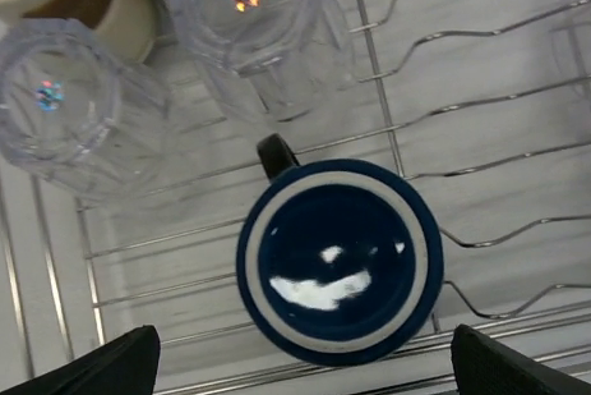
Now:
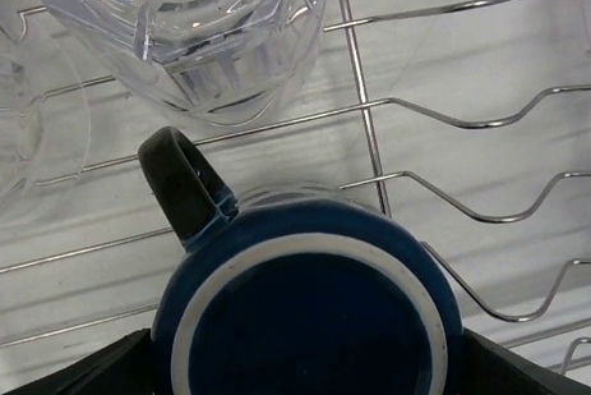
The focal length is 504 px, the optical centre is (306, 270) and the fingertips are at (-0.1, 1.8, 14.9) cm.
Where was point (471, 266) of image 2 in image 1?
[465, 270]
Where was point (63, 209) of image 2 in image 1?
[183, 213]
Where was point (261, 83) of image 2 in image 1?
[307, 99]
